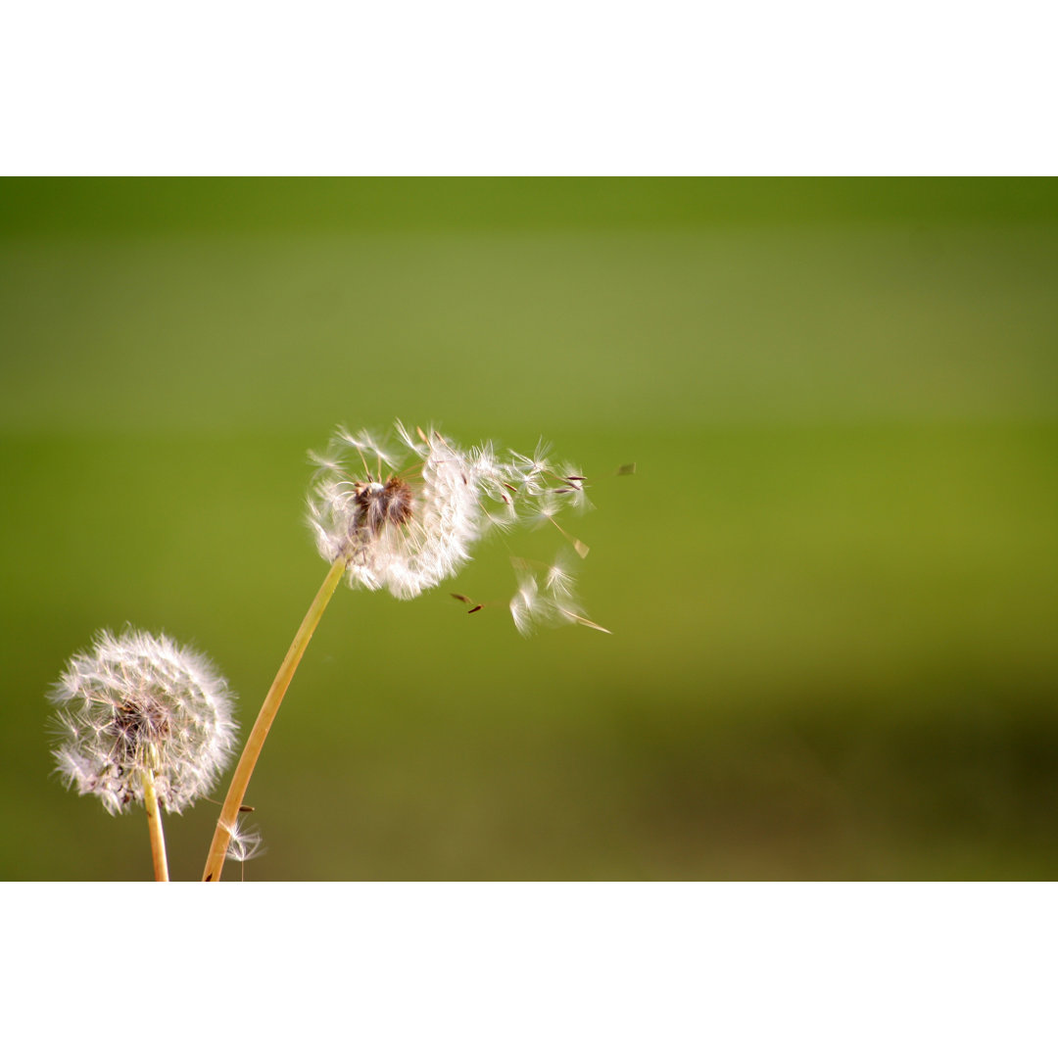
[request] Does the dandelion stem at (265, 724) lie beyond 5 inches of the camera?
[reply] yep
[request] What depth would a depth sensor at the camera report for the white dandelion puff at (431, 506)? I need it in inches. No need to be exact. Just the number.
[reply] 11
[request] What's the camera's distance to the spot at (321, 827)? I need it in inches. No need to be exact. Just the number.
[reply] 14
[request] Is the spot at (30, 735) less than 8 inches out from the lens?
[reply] nope
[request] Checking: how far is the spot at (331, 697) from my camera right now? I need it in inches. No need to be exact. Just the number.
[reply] 15
